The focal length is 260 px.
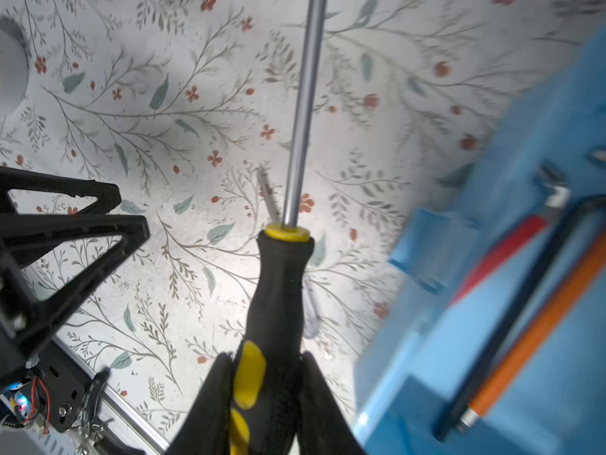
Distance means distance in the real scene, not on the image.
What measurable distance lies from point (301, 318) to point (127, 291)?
248 mm

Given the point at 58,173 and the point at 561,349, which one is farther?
the point at 58,173

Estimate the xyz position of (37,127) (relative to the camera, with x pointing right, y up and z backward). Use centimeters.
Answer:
(-30.4, 10.7, -24.7)

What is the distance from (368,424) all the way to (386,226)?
0.423ft

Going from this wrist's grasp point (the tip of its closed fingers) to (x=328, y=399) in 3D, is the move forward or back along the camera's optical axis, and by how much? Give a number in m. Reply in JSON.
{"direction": "back", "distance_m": 0.022}

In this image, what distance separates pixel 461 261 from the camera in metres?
0.147

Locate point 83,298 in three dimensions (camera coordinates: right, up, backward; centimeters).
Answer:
(-11.7, -3.6, -12.0)

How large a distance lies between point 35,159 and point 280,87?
11.52 inches

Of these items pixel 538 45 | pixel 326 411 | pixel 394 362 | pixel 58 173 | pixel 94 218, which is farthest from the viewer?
pixel 58 173

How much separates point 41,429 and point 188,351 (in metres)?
0.227

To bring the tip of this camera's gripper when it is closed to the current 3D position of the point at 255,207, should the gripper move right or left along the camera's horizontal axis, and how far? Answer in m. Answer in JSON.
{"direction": "left", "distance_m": 0.030}

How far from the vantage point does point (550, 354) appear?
213 millimetres

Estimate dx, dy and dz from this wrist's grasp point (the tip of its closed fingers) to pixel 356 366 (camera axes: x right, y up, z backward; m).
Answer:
(0.058, -0.063, -0.136)

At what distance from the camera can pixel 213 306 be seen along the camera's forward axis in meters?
0.239

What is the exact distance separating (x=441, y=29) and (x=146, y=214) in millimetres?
296

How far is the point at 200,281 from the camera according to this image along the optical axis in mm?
239

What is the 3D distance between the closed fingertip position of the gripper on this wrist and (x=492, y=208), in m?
0.135

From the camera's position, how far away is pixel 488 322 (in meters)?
0.215

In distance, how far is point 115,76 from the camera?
0.772 ft

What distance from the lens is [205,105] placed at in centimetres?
22.8

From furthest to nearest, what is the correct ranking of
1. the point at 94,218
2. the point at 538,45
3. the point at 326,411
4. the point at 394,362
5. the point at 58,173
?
the point at 58,173, the point at 538,45, the point at 394,362, the point at 94,218, the point at 326,411

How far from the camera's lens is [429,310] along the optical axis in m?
0.151

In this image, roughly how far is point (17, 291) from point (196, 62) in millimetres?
219

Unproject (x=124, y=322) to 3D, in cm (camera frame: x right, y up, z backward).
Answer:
(-19.2, -9.5, -25.0)

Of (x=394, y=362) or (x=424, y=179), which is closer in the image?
(x=394, y=362)

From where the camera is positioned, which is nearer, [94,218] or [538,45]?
[94,218]

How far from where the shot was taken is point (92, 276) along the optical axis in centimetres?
12.2
